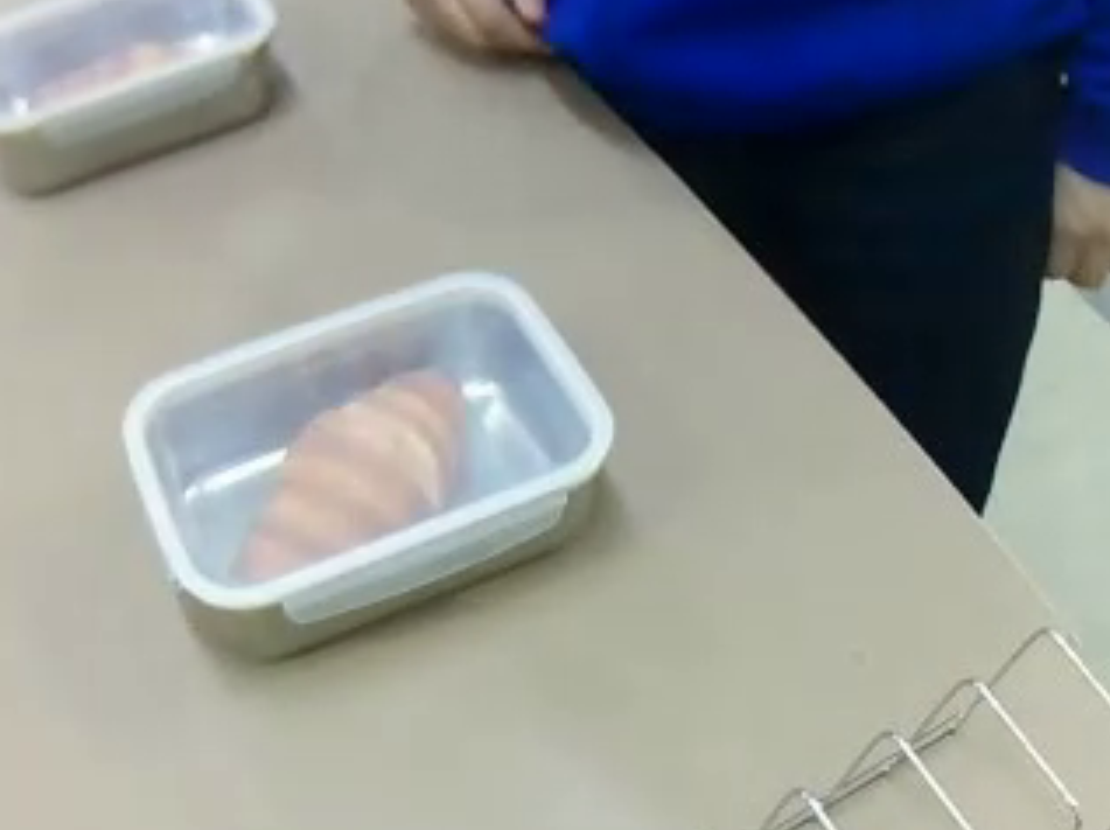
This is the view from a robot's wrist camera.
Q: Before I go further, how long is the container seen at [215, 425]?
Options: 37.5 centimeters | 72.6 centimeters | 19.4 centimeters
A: 19.4 centimeters
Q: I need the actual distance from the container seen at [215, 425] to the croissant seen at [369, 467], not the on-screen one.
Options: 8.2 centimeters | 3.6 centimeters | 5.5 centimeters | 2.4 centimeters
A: 8.2 centimeters
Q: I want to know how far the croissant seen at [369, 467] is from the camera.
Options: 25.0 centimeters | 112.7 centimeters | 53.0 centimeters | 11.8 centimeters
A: 53.0 centimeters
